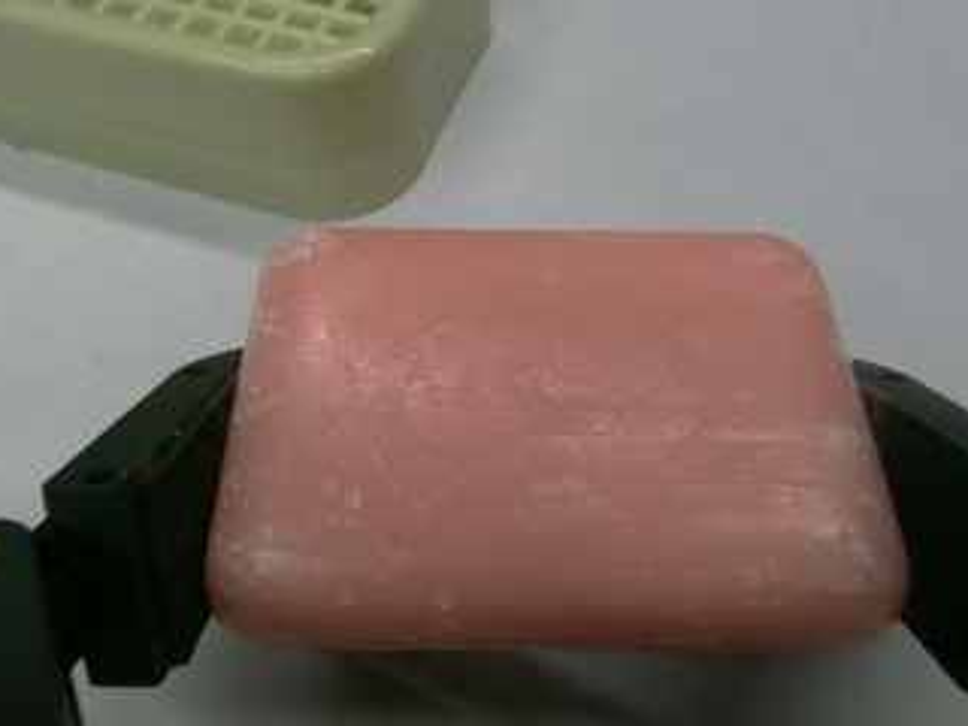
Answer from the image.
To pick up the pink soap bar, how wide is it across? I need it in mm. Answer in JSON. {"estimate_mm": 47}
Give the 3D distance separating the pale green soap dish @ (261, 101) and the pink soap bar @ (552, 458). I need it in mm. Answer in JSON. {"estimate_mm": 85}
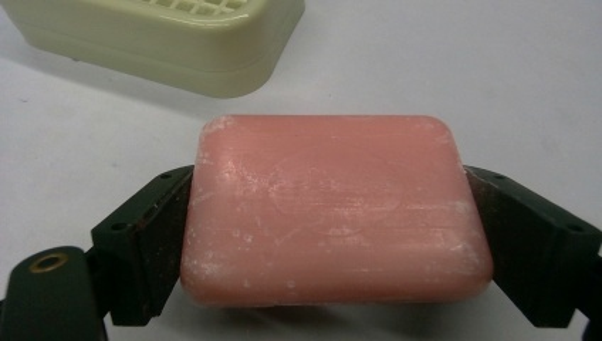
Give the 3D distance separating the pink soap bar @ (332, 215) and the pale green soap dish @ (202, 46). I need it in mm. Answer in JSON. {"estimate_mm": 81}
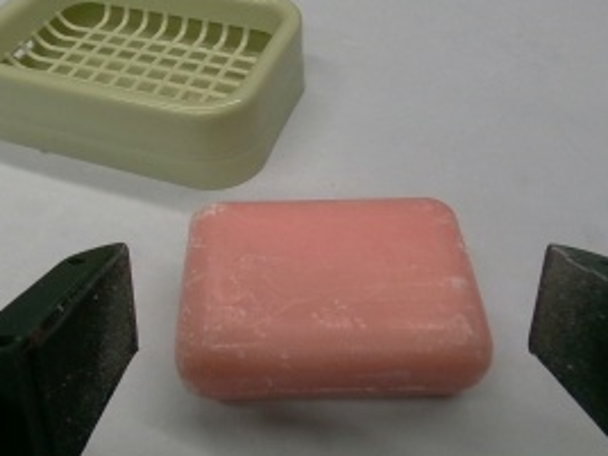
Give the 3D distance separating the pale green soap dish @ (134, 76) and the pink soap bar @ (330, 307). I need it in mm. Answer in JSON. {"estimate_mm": 135}
